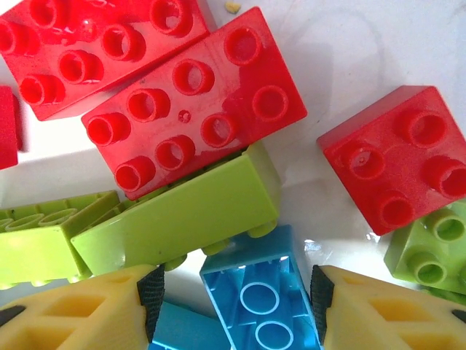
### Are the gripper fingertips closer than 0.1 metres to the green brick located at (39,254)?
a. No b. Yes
b

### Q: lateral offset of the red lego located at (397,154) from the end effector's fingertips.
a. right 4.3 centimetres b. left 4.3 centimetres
a

